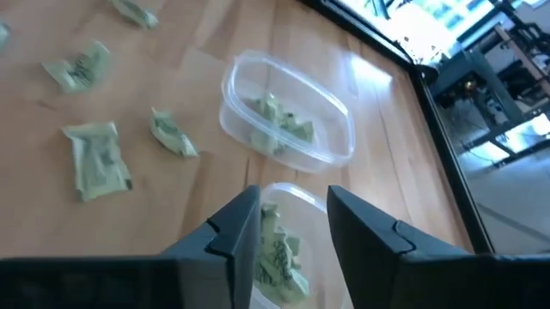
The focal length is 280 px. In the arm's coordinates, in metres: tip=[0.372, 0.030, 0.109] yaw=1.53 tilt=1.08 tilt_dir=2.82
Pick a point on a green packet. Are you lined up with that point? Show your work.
Green packet: pixel (104, 179)
Where the gripper would land if it went straight down: (207, 274)
Offset right in the picture ≈ -0.083 m
Offset up in the picture ≈ 0.049 m
Picture right, in the arm's axes = (cos(yaw), sin(yaw)) = (cos(1.53), sin(1.53)) = (0.041, 0.999)
Picture up, in the arm's axes = (-sin(yaw), cos(yaw)) = (-0.999, 0.041)
Move = offset right × picture right + offset up × picture up = -0.083 × (0.041, 0.999) + 0.049 × (-0.999, 0.041) = (-0.052, -0.081) m
Goal = tip + move = (0.372, 0.030) + (-0.052, -0.081) = (0.320, -0.051) m
Distance to move = √((-0.052)² + (-0.081)²) = 0.096 m
Lined up (within 0.02 m)? 0.096 ≥ 0.02, so no
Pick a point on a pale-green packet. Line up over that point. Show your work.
Pale-green packet: pixel (167, 132)
Where the gripper would land if it went straight down: (207, 274)
Offset right in the picture ≈ -0.053 m
Offset up in the picture ≈ 0.101 m
Picture right, in the arm's axes = (cos(yaw), sin(yaw)) = (cos(1.53), sin(1.53)) = (0.041, 0.999)
Picture up, in the arm's axes = (-sin(yaw), cos(yaw)) = (-0.999, 0.041)
Move = offset right × picture right + offset up × picture up = -0.053 × (0.041, 0.999) + 0.101 × (-0.999, 0.041) = (-0.103, -0.049) m
Goal = tip + move = (0.372, 0.030) + (-0.103, -0.049) = (0.269, -0.019) m
Distance to move = √((-0.103)² + (-0.049)²) = 0.114 m
Lined up before the move (within 0.02 m)? 0.114 ≥ 0.02, so no
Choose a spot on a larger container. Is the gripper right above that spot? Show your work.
Larger container: pixel (260, 76)
Where the gripper would land if it went straight down: (207, 274)
Offset right in the picture ≈ 0.023 m
Offset up in the picture ≈ 0.211 m
Picture right, in the arm's axes = (cos(yaw), sin(yaw)) = (cos(1.53), sin(1.53)) = (0.041, 0.999)
Picture up, in the arm's axes = (-sin(yaw), cos(yaw)) = (-0.999, 0.041)
Move = offset right × picture right + offset up × picture up = 0.023 × (0.041, 0.999) + 0.211 × (-0.999, 0.041) = (-0.210, 0.032) m
Goal = tip + move = (0.372, 0.030) + (-0.210, 0.032) = (0.162, 0.062) m
Distance to move = √((-0.210)² + 0.032²) = 0.212 m
Lined up (within 0.02 m)? 0.212 ≥ 0.02, so no
